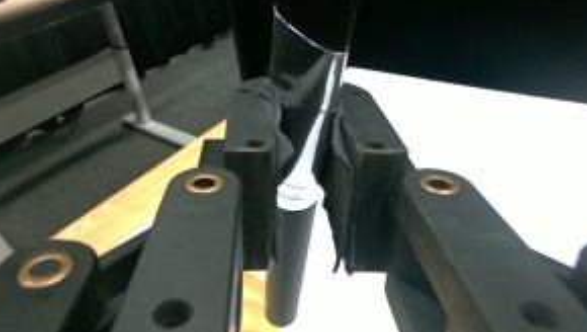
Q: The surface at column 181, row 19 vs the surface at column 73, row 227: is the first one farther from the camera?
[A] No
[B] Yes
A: [B]
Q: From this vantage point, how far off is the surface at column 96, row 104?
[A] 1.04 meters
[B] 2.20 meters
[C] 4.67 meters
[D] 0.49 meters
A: [B]
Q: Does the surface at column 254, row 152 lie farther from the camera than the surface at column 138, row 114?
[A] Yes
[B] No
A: [B]
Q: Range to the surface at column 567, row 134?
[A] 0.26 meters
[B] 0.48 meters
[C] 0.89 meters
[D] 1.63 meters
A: [B]
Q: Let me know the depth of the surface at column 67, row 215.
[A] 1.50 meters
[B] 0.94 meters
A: [A]
